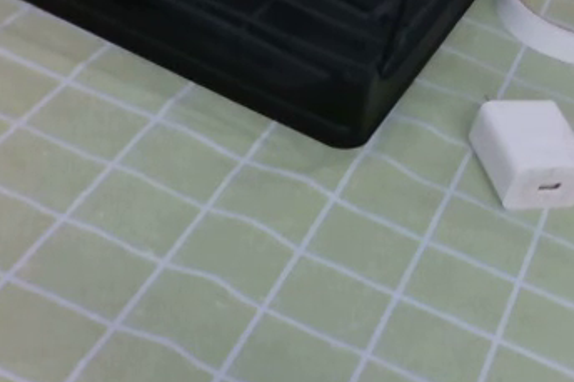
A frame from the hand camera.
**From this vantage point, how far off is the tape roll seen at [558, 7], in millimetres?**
~655 mm

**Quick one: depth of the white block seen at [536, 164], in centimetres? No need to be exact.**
~50 cm

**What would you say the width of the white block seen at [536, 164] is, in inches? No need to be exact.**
~2 in

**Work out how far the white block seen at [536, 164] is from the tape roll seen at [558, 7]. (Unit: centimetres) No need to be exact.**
~20 cm

